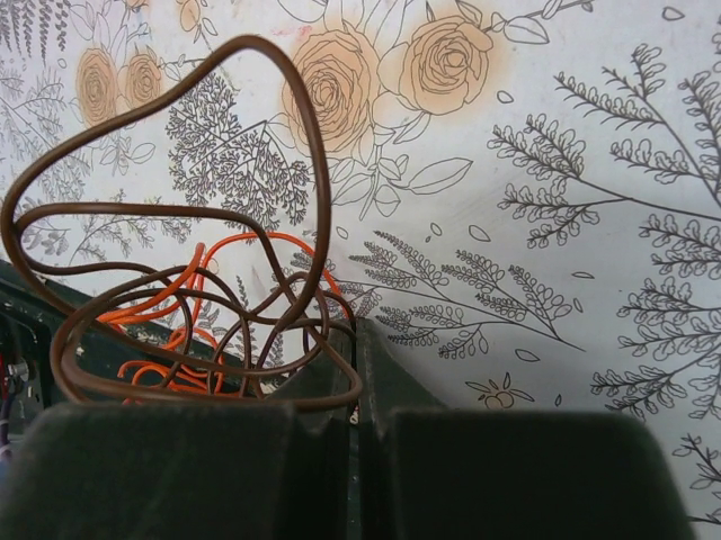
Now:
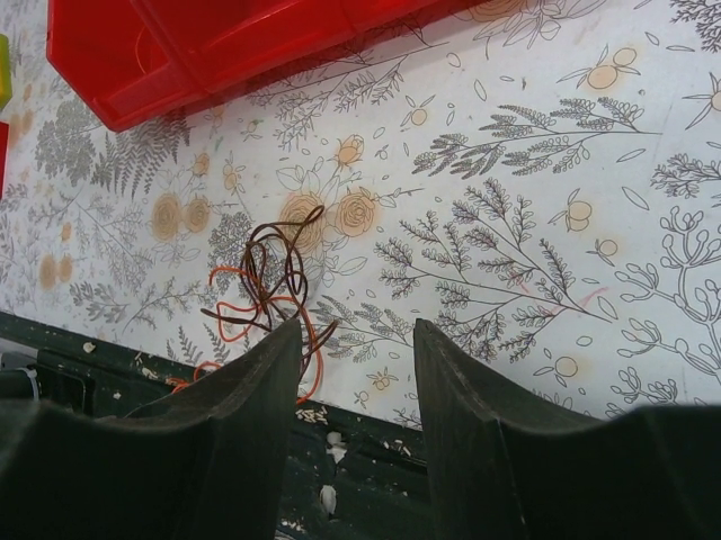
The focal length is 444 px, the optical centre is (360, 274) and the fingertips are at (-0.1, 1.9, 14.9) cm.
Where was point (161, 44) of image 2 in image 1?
out of view
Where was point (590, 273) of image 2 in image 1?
out of view
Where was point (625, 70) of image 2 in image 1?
out of view
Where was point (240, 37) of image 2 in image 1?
out of view
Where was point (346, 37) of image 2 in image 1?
out of view
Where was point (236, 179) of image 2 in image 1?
[198, 9]
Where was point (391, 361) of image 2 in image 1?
[520, 365]
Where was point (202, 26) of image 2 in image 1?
out of view
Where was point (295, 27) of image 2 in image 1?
out of view
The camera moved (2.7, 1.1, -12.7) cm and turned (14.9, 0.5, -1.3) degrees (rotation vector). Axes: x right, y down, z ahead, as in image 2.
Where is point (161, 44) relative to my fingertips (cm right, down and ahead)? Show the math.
In image 1: out of view, so can't triangulate
Depth by eye ≈ 27.8 cm
Right of the camera ≈ -12.7 cm
Down from the camera ≈ -14.7 cm
Offset = (right, down, depth) − fingertips = (-12.7, -14.7, 27.8) − (-0.1, 1.9, 14.9) = (-12.6, -16.6, 12.9) cm
Between the fingers? no
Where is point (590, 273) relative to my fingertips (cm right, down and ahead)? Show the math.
In image 1: out of view, so can't triangulate
Depth by eye ≈ 19.2 cm
Right of the camera = (x − centre x) × depth / focal length = (590 − 360) × 19.2 / 444 = 9.9 cm
Down from the camera = (y − centre y) × depth / focal length = (273 − 274) × 19.2 / 444 = 0.0 cm
Offset = (right, down, depth) − fingertips = (9.9, 0.0, 19.2) − (-0.1, 1.9, 14.9) = (10.0, -1.9, 4.3) cm
Between the fingers? no
